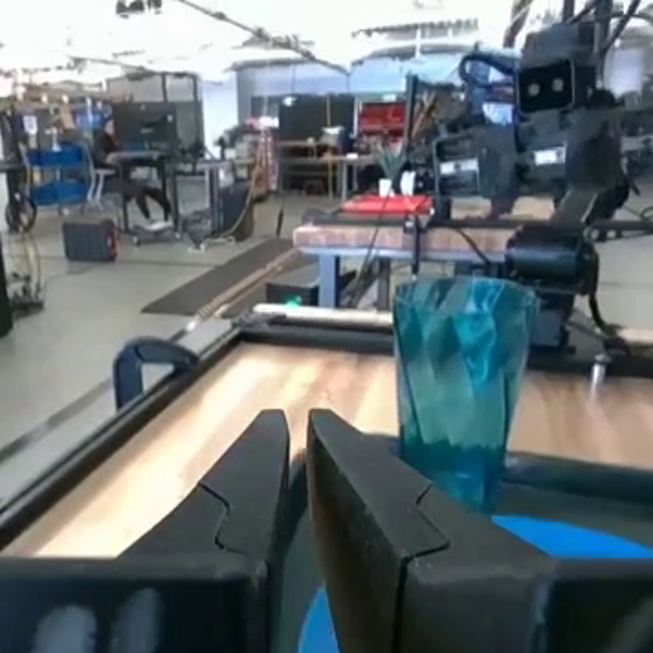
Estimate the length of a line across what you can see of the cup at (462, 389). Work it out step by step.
True span: about 7.8 cm
Endpoints: (398, 377), (516, 400)
Span in pixels = sqrt((516 - 398)^2 + (400 - 377)^2) = 120 px
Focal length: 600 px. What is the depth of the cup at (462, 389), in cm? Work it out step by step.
Distance from the camera = focal length * true span / span in pixels = 600 * 7.8 / 120 = 39.0 cm
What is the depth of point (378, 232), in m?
1.693
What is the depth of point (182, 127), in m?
5.441
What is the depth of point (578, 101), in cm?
48.2
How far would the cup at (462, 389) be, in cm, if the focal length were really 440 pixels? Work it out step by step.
Distance from the camera = focal length * true span / span in pixels = 440 * 7.8 / 120 = 28.6 cm
